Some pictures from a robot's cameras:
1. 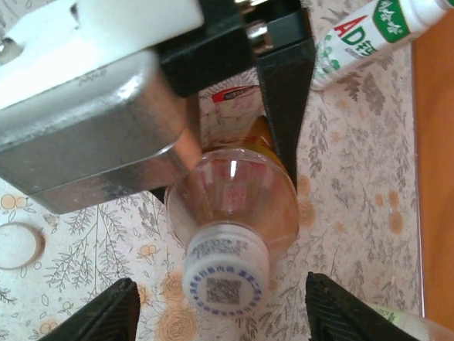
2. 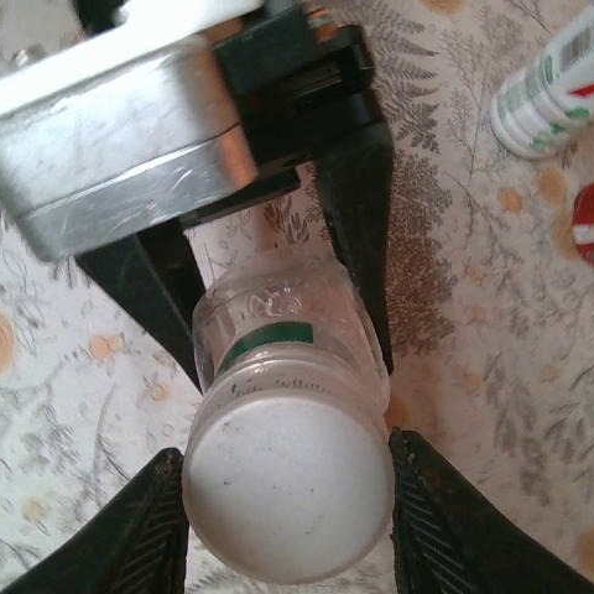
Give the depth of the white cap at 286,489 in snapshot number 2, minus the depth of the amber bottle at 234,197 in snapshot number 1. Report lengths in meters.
-0.035 m

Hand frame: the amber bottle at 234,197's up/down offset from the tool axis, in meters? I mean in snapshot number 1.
up: 0.014 m

